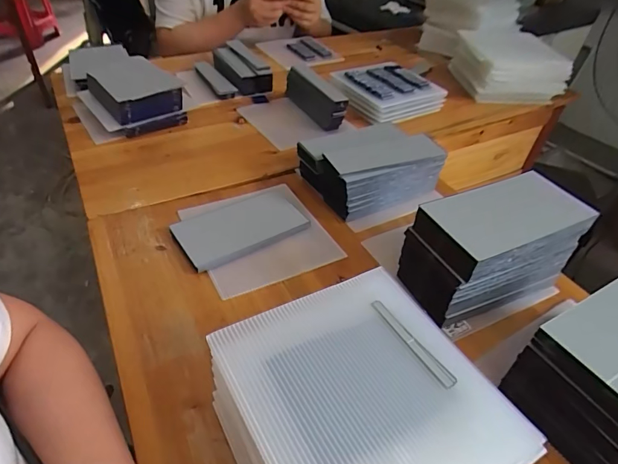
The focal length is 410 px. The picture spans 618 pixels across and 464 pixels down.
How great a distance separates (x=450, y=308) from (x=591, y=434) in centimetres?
13.6

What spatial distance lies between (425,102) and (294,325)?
592 mm

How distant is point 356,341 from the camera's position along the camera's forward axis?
306mm

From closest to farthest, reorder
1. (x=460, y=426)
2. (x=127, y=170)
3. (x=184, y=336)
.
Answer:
(x=460, y=426) < (x=184, y=336) < (x=127, y=170)

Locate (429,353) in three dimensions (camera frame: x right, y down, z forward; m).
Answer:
(0.085, 0.086, 0.302)

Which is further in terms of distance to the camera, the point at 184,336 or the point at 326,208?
the point at 326,208

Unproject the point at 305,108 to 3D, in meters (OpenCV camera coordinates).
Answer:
(-0.009, -0.223, 0.749)

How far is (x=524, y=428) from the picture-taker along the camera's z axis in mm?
272

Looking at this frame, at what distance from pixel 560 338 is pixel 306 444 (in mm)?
209

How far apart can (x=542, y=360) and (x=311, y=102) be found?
0.54 metres

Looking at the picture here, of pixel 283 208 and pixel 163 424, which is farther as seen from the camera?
pixel 283 208

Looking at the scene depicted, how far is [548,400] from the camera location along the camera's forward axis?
35.3 centimetres

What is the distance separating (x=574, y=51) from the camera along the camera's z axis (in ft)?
4.99

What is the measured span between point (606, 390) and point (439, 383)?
116 millimetres

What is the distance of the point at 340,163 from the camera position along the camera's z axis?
541 millimetres

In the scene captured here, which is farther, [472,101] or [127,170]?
[472,101]

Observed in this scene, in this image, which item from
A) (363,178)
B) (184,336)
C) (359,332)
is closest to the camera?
(359,332)

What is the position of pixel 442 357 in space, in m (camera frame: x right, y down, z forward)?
(0.093, 0.089, 0.302)

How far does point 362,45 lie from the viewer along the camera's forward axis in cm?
105.7

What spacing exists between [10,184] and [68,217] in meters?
0.36

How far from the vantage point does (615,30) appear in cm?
158.5

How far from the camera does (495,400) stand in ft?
0.93

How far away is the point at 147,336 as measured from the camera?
1.282ft
